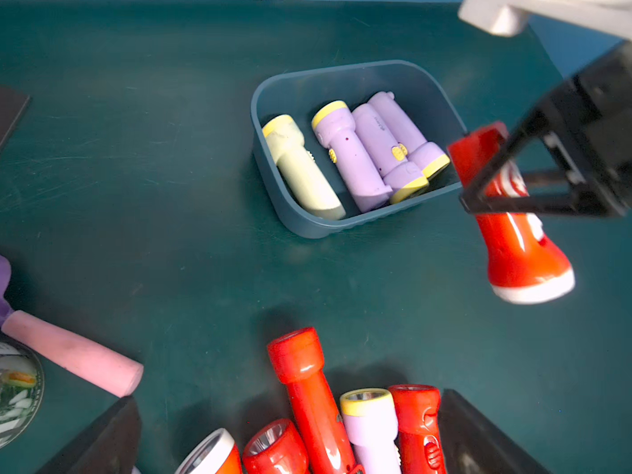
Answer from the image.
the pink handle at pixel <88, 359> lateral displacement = 147 mm left.
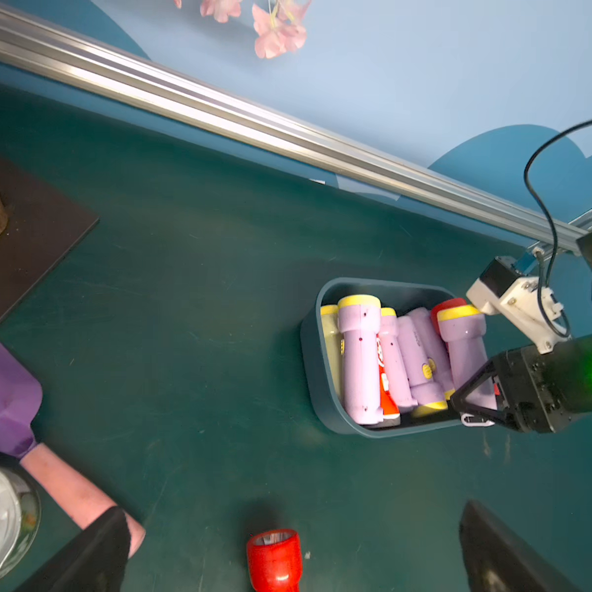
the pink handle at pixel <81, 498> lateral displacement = 154 mm left.
